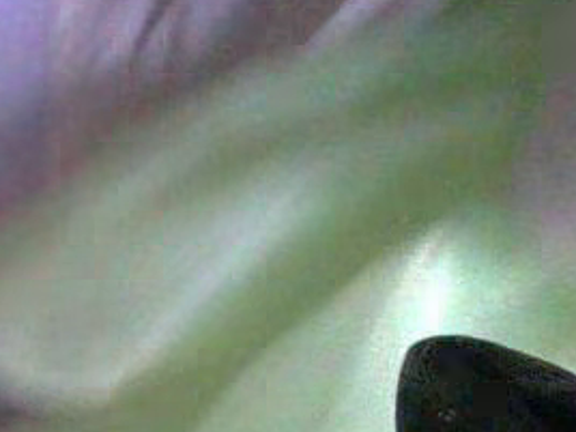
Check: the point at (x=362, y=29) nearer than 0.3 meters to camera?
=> Yes
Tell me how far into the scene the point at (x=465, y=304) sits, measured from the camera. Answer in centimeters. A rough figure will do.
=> 15 centimeters
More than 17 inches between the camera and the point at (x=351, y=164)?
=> No
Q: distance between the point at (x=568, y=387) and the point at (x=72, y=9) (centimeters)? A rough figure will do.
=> 31 centimeters
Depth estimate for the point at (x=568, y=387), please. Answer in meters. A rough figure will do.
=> 0.08 meters
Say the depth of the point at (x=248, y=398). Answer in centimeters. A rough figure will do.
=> 17 centimeters
